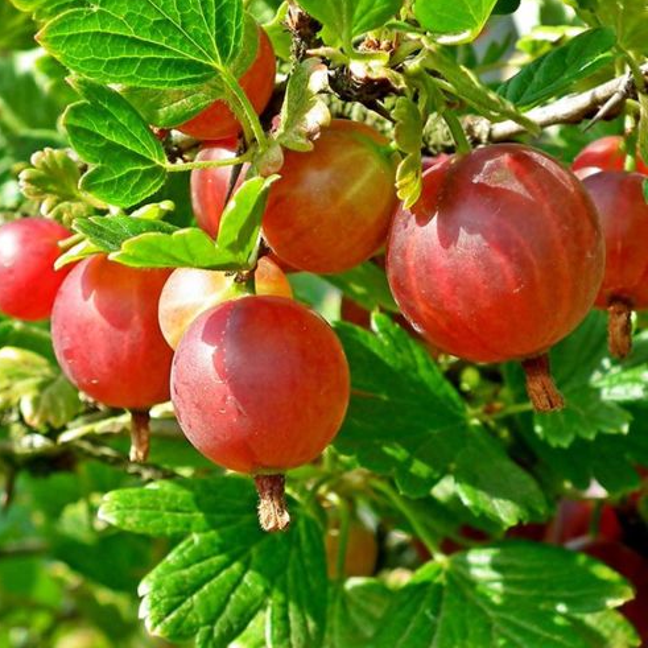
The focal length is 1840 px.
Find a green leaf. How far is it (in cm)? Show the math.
Location: (500, 599)
Endpoints: (382, 620), (624, 583)
Size in pixels = √((624 − 382)² + (620 − 583)²) = 245 px
Actual size ≈ 2.8 cm
Depth = focal length × actual size / size in pixels = 1840 × 2.8 / 245 = 21.0 cm
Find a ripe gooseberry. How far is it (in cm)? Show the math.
Location: (498, 260)
Endpoints: (482, 149), (540, 411)
Size in pixels = √((540 − 482)² + (411 − 149)²) = 268 px
Actual size ≈ 2.3 cm
Depth = focal length × actual size / size in pixels = 1840 × 2.3 / 268 = 15.8 cm
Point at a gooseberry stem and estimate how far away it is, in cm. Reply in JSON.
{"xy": [541, 384], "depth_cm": 16.7}
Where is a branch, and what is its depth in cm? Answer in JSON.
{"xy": [41, 457], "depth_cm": 27.5}
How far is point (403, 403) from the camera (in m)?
0.212
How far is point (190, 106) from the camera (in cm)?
17.0
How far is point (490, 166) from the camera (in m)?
0.160
